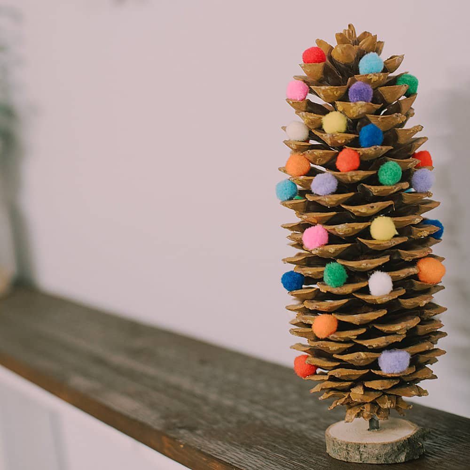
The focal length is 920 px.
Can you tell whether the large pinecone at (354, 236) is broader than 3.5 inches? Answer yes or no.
No
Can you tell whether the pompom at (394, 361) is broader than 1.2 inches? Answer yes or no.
No
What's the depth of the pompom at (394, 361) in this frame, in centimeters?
The distance from the camera to the pompom at (394, 361) is 39.8 centimeters.
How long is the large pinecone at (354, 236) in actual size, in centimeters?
Based on the photo, the length of the large pinecone at (354, 236) is estimated at 17.3 centimeters.
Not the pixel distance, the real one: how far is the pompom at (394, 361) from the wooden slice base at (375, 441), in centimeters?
The Euclidean distance from the pompom at (394, 361) to the wooden slice base at (375, 441) measures 4.5 centimeters.
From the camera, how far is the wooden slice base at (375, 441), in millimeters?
The range from the camera to the wooden slice base at (375, 441) is 420 millimeters.
